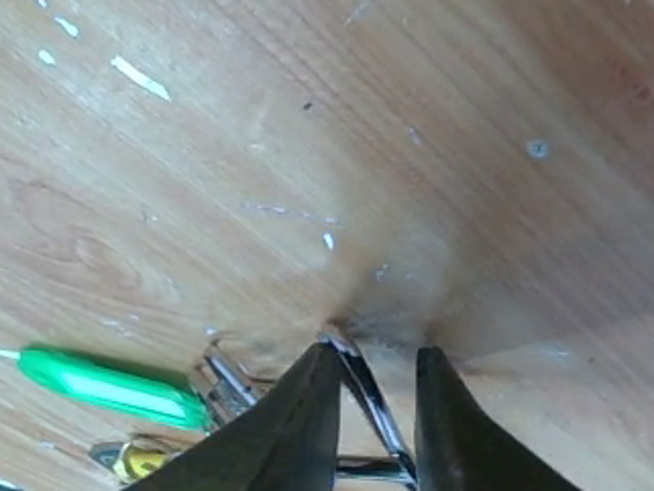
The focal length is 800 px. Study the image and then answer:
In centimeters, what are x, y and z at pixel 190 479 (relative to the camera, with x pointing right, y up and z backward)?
(-1.4, -2.5, -8.5)

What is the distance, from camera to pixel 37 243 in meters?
0.15

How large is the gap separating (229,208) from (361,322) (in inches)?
1.35

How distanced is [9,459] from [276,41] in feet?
0.72

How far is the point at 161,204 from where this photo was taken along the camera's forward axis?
0.436ft

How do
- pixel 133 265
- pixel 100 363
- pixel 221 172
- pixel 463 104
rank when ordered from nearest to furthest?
pixel 463 104
pixel 221 172
pixel 133 265
pixel 100 363

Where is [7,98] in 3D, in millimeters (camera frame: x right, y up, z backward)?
(-47, 21, -122)

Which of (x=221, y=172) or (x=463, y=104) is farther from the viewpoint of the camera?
(x=221, y=172)

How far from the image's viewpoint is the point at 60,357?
0.19 m

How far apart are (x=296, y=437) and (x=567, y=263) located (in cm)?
4.9

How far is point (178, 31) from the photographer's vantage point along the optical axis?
0.335 ft

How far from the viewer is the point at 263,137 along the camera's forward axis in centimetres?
11.3

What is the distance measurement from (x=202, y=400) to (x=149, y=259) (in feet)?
0.17

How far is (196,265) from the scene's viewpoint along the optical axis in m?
0.14

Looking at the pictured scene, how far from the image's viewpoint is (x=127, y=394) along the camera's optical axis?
190mm

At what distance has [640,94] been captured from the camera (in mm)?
90

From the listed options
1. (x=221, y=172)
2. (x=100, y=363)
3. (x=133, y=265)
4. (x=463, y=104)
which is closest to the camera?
(x=463, y=104)

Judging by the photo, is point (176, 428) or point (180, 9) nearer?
point (180, 9)

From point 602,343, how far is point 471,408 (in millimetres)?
36

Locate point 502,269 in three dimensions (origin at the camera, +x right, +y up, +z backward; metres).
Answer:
(0.028, -0.004, -0.123)

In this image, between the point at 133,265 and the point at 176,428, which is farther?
the point at 176,428

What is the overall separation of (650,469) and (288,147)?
11.0 cm

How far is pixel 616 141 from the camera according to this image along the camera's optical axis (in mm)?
96
